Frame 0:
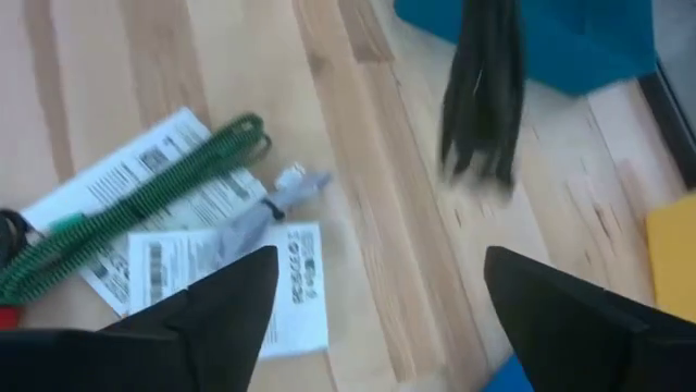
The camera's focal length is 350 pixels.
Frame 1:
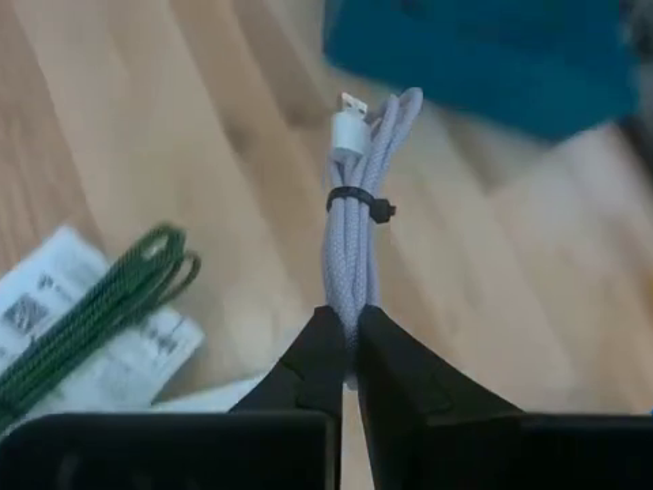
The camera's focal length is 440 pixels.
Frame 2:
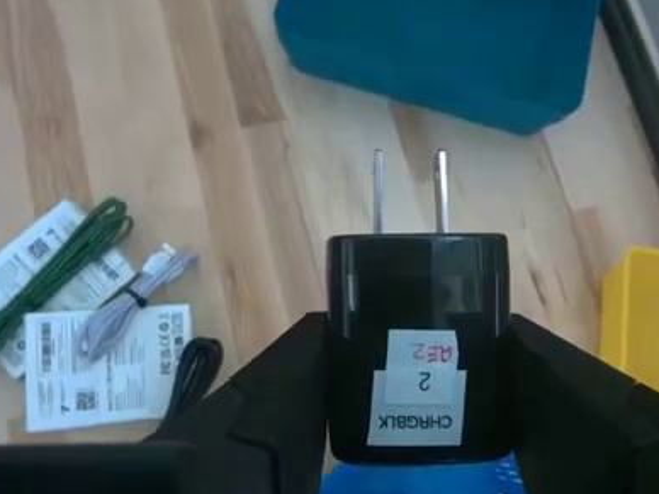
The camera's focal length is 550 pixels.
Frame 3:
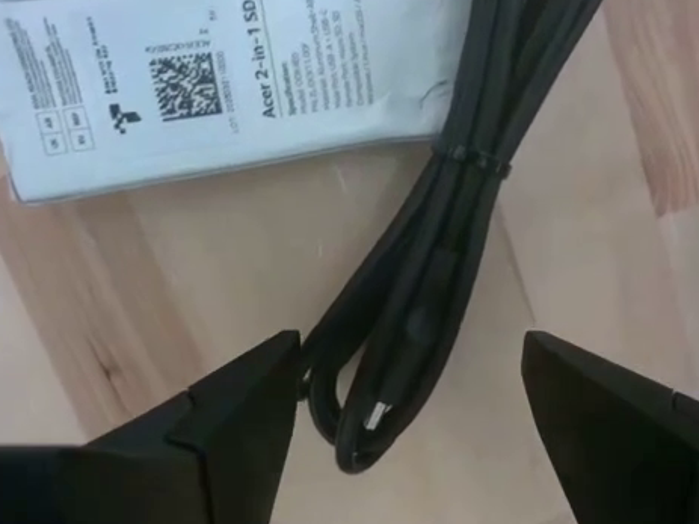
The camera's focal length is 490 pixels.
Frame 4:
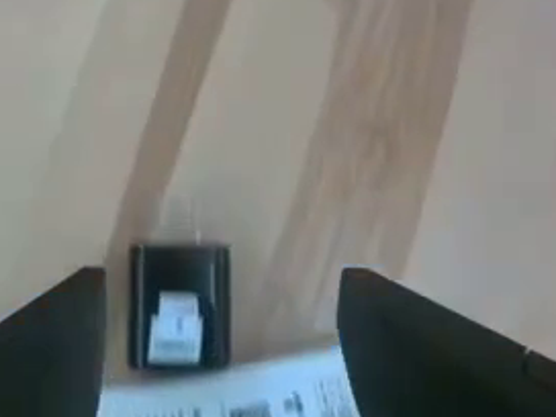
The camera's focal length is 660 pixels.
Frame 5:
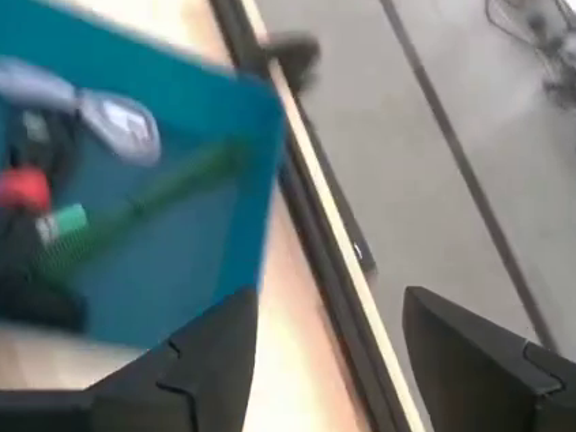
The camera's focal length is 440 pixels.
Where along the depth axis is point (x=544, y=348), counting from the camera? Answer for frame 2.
8.6 centimeters.

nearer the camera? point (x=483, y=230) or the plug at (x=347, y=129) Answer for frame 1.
The plug at (x=347, y=129).

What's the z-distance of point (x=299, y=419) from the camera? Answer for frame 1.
3.6 centimeters.

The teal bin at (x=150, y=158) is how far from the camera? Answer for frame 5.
31.8 centimeters.

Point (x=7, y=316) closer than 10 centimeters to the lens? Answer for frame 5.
No.

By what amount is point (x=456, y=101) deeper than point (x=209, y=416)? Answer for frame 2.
38.8 centimeters.

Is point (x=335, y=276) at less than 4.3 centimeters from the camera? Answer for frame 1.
No.

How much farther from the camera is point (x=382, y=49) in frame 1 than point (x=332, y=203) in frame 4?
6.3 centimeters.

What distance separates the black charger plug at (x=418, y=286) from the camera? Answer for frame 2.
9.5 centimeters.

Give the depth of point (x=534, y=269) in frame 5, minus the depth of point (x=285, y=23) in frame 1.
144.0 centimeters.

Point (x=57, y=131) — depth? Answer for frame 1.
23.0 centimeters.

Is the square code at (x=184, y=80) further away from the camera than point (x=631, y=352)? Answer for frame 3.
No.

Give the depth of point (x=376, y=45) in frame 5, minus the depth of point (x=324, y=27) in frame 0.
150.2 centimeters.

